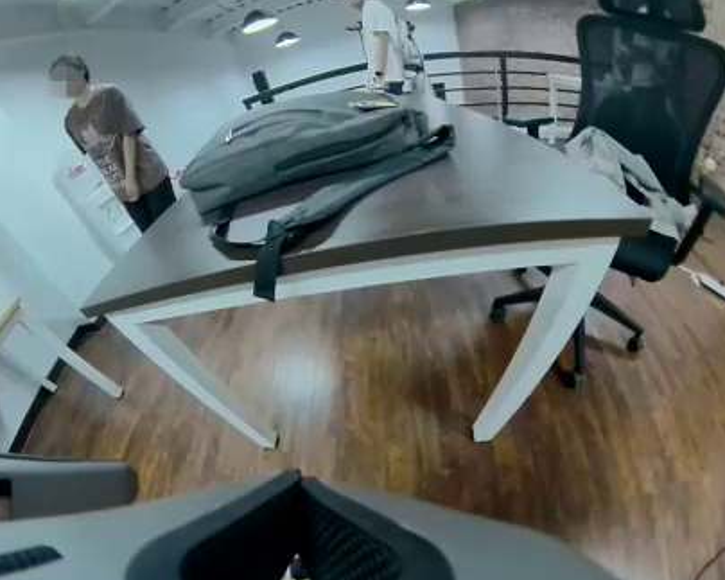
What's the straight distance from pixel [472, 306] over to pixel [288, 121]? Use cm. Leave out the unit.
101.0
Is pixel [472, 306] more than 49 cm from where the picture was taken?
yes
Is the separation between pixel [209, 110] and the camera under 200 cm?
no
